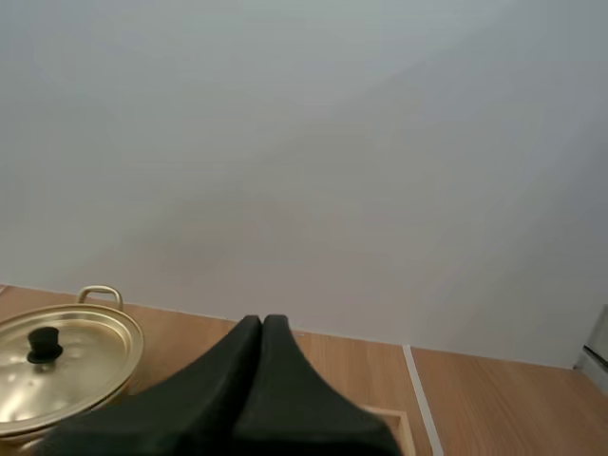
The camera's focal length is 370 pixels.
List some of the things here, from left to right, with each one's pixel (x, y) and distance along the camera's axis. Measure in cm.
gold pot with lid: [58, 363], 33.7 cm
wooden tray: [397, 422], 40.5 cm

